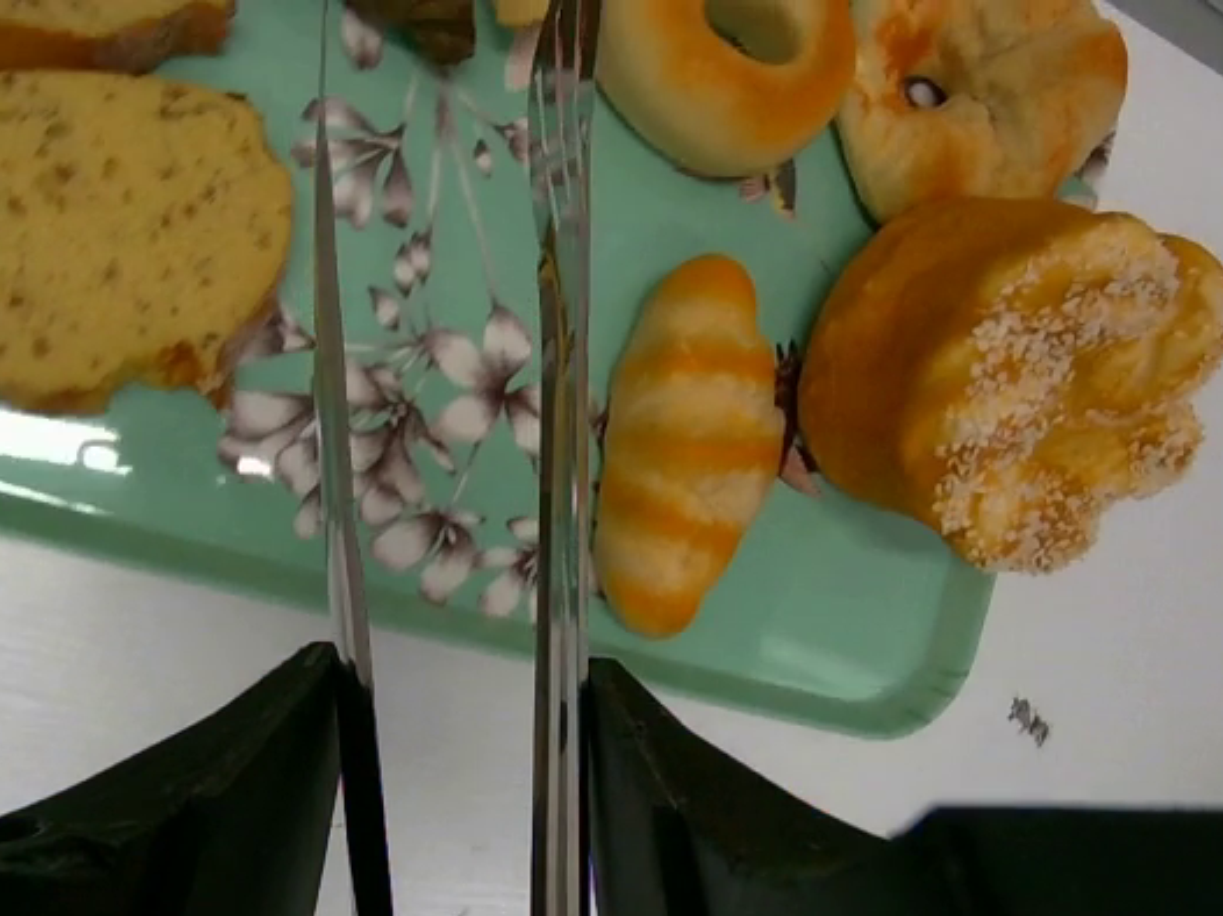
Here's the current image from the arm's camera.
A grasp on the small croissant near (682,445) requires a jaw opening of about 6.0 centimeters.
Measured from the camera, the closer of the sugar-topped bun near (1019,375) and the green tray near (868,640) is the sugar-topped bun.
The depth of the bread near (66,233) is 23.9 centimeters.
